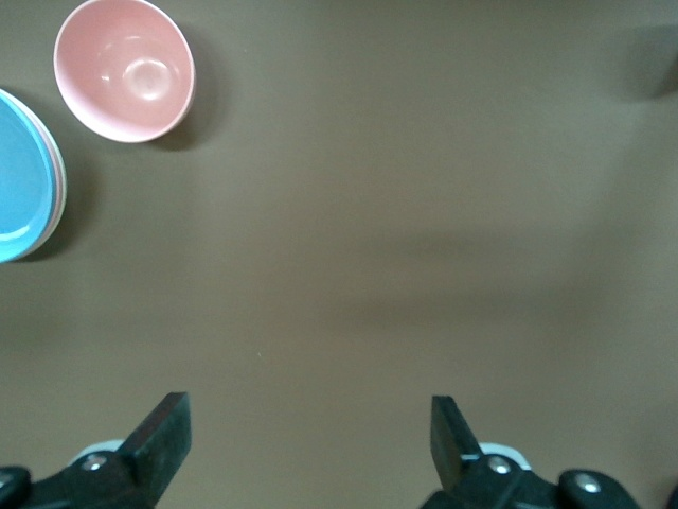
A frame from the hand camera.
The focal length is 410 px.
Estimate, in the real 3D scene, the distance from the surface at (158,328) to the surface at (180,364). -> About 54 mm
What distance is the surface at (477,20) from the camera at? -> About 450 mm
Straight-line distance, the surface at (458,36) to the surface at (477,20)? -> About 26 mm
